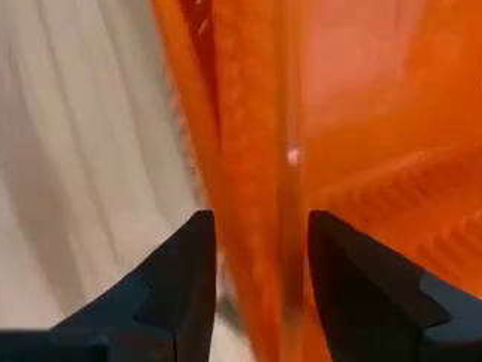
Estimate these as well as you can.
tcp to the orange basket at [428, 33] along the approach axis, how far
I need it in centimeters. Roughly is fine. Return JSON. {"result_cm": 9}
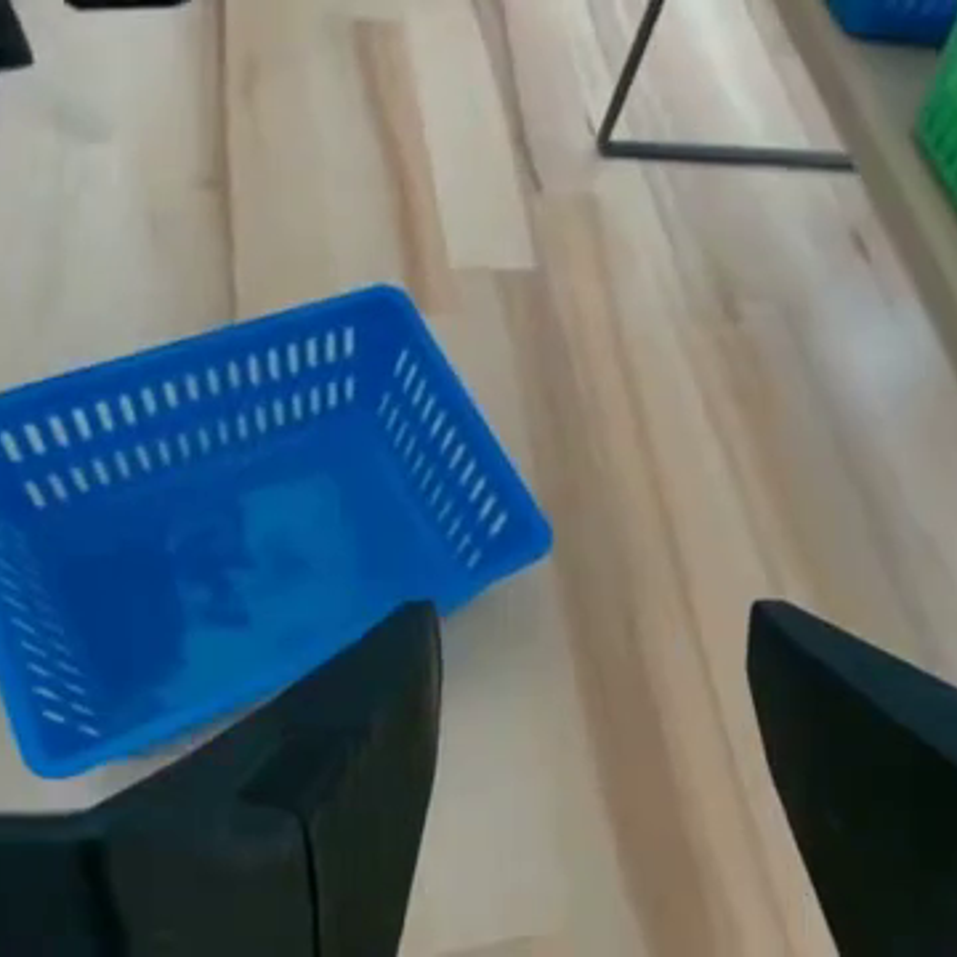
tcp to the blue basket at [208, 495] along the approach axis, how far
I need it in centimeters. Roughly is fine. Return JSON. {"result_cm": 19}
